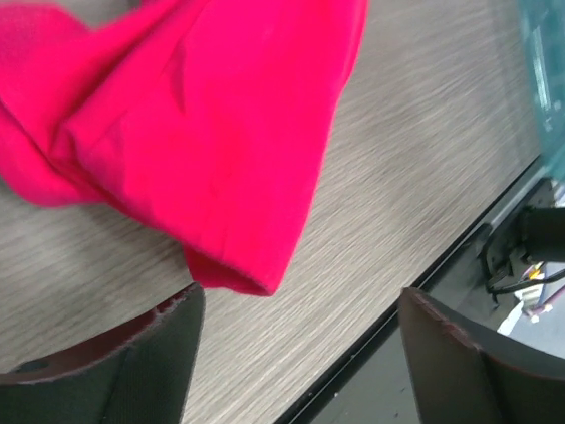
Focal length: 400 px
> The red cloth at 182,115, relative to the gripper: left side or right side?
left
> The red cloth at 182,115 is how far from the camera? Write numbers in words.
five inches
